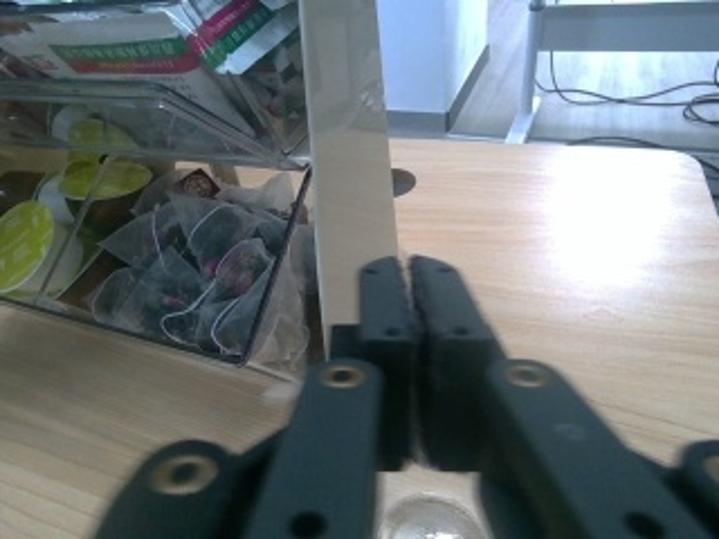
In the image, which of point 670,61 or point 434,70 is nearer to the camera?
point 434,70

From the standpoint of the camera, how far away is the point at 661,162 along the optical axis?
405mm

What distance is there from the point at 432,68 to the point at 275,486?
1.892 metres

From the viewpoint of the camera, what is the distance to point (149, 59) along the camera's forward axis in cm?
17.1

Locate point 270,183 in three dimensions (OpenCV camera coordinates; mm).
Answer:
(-53, -52, 291)

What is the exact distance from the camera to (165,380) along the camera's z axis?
294 mm

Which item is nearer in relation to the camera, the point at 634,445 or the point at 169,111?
the point at 169,111

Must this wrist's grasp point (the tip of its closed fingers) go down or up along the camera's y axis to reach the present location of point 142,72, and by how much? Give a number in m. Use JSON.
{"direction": "up", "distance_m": 0.080}

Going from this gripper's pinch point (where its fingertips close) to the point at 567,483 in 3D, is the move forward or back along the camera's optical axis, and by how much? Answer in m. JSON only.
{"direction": "back", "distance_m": 0.061}

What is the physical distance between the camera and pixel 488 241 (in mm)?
357

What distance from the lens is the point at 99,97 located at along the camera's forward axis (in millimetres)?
200

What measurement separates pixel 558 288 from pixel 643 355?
2.56 inches

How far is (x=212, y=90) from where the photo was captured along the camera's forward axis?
0.182 meters

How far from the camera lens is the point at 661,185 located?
0.382 metres

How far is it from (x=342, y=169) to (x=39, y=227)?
0.547ft

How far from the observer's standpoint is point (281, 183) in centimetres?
28.5

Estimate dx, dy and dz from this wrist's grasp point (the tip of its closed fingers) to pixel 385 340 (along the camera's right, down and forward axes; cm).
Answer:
(-0.5, 0.3, -3.1)

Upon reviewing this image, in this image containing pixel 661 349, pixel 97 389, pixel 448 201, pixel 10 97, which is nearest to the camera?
pixel 10 97

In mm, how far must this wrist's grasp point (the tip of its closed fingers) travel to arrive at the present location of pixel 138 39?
131

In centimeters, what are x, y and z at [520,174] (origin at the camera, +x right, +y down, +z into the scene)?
(13.8, -8.2, 41.9)

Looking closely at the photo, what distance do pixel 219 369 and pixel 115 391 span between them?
0.063 m

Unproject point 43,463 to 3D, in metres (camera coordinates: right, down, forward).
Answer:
(-0.170, 0.105, 0.262)

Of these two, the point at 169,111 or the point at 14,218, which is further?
the point at 14,218

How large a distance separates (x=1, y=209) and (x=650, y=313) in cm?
41.3

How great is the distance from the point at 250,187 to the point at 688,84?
2.157 metres

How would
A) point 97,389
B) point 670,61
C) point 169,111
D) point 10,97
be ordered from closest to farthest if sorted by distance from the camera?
point 169,111 < point 10,97 < point 97,389 < point 670,61

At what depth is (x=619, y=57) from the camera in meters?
2.135
